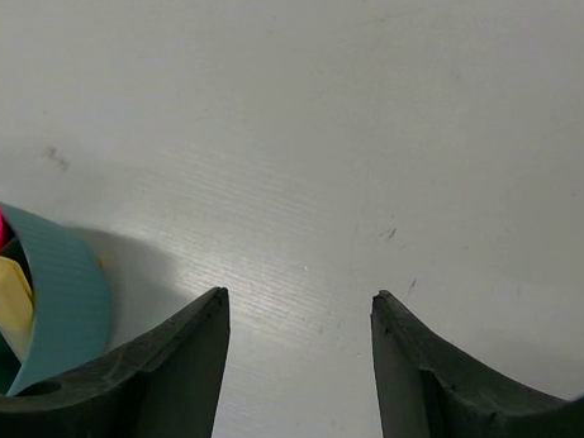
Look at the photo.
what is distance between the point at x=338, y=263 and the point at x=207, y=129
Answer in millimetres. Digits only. 140
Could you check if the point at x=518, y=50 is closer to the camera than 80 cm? yes
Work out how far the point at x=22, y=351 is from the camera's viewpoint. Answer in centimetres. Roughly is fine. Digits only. 28
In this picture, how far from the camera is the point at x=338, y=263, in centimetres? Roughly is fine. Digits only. 33
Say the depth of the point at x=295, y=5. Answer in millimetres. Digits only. 380
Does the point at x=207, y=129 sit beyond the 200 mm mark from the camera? yes
